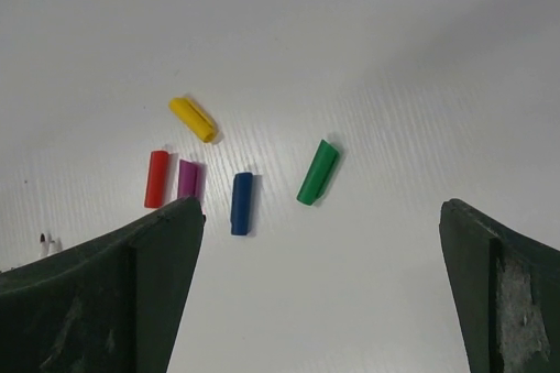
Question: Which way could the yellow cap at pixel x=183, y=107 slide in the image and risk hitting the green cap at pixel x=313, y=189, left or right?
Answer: right

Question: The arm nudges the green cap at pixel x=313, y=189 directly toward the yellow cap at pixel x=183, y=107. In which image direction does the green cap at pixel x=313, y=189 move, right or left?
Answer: left

